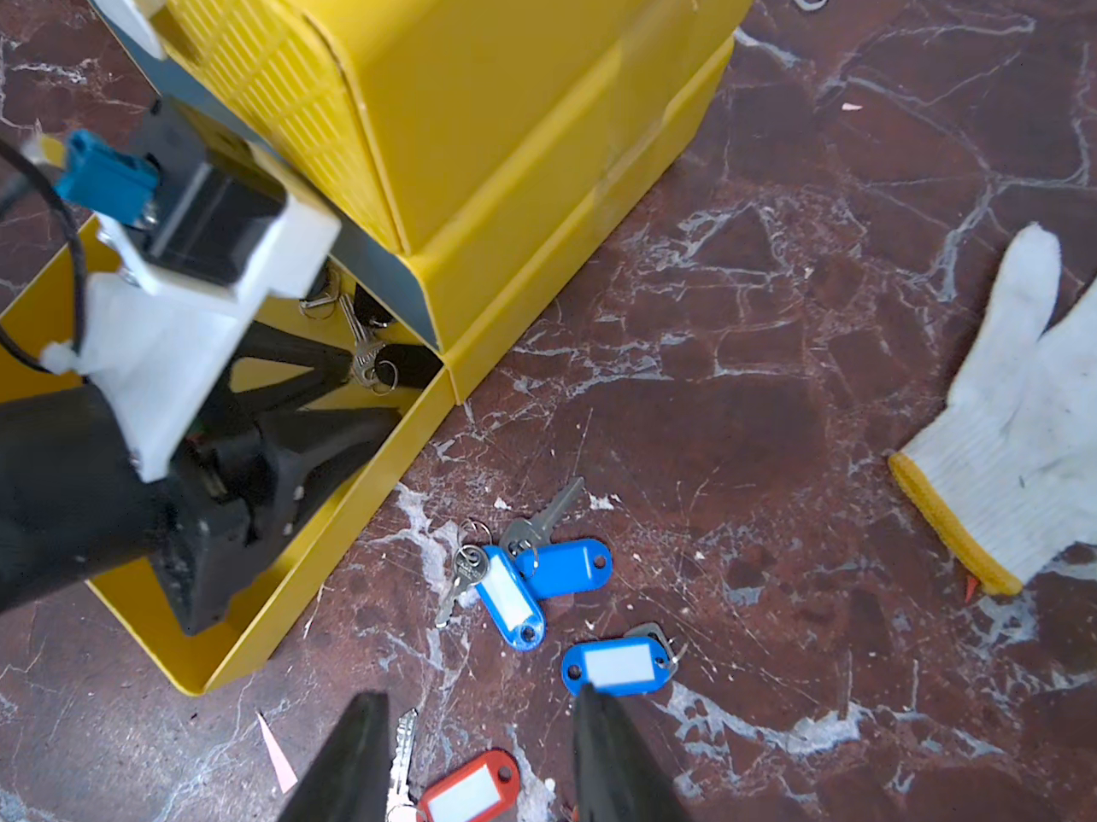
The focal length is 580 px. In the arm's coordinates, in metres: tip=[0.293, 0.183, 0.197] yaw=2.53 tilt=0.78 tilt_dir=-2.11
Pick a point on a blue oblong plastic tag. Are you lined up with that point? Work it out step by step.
Blue oblong plastic tag: at (501, 588)
Where the gripper would land if it went straight down: (512, 633)
Gap right in the image ~ -0.005 m
Gap up in the image ~ 0.020 m
Image right, in the arm's axes = (cos(yaw), sin(yaw)) = (cos(2.53), sin(2.53)) = (-0.819, 0.574)
Image up, in the arm's axes = (-sin(yaw), cos(yaw)) = (-0.574, -0.819)
Move = gap right * image right + gap up * image up = -0.005 * (-0.819, 0.574) + 0.020 * (-0.574, -0.819) = (-0.007, -0.019) m
Goal = tip + move = (0.293, 0.183) + (-0.007, -0.019) = (0.286, 0.164) m
Length of the move = sqrt((-0.007)**2 + (-0.019)**2) = 0.02025 m
Lined up (within 0.02 m)? 0.02025 >= 0.02, so no
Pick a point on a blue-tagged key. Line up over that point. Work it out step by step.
Blue-tagged key: at (626, 667)
Where the gripper would land if it went straight down: (512, 633)
Gap right in the image ~ 0.053 m
Gap up in the image ~ -0.013 m
Image right, in the arm's axes = (cos(yaw), sin(yaw)) = (cos(2.53), sin(2.53)) = (-0.819, 0.574)
Image up, in the arm's axes = (-sin(yaw), cos(yaw)) = (-0.574, -0.819)
Move = gap right * image right + gap up * image up = 0.053 * (-0.819, 0.574) + (-0.013) * (-0.574, -0.819) = (-0.036, 0.041) m
Goal = tip + move = (0.293, 0.183) + (-0.036, 0.041) = (0.257, 0.224) m
Length of the move = sqrt((-0.036)**2 + 0.041**2) = 0.055 m
Lined up before moving (within 0.02 m)? 0.055 >= 0.02, so no
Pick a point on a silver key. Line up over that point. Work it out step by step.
Silver key: at (529, 531)
Where the gripper would land if it went straight down: (512, 633)
Gap right in the image ~ 0.009 m
Gap up in the image ~ 0.044 m
Image right, in the arm's axes = (cos(yaw), sin(yaw)) = (cos(2.53), sin(2.53)) = (-0.819, 0.574)
Image up, in the arm's axes = (-sin(yaw), cos(yaw)) = (-0.574, -0.819)
Move = gap right * image right + gap up * image up = 0.009 * (-0.819, 0.574) + 0.044 * (-0.574, -0.819) = (-0.033, -0.031) m
Goal = tip + move = (0.293, 0.183) + (-0.033, -0.031) = (0.260, 0.152) m
Length of the move = sqrt((-0.033)**2 + (-0.031)**2) = 0.045 m
Lined up before moving (within 0.02 m)? 0.045 >= 0.02, so no
